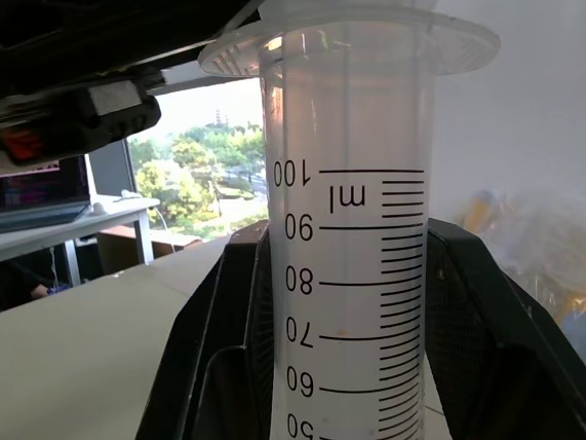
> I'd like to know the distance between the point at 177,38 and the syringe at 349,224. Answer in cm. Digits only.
4.3
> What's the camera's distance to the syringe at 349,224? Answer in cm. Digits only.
7.3
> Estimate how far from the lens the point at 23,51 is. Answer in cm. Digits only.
6.4
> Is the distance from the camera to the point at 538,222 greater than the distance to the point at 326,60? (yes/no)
yes
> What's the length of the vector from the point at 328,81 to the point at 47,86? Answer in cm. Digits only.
5.1
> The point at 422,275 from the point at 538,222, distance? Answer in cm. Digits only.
41.8
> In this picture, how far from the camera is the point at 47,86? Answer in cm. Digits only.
7.2
